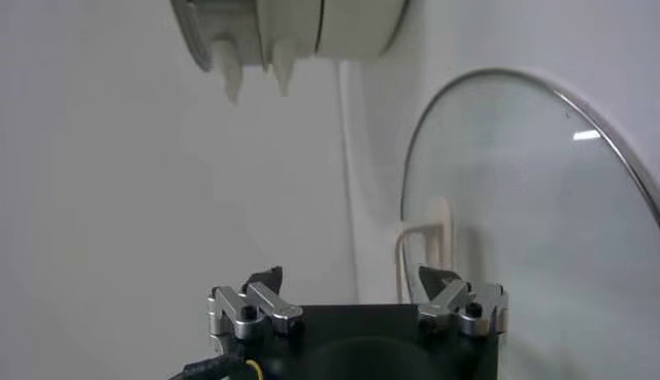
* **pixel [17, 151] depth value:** 60 cm.
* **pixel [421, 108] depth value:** 33 cm.
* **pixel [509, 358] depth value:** 23 cm.
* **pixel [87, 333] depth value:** 61 cm.
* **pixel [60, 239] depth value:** 60 cm.
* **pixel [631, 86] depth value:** 14 cm.
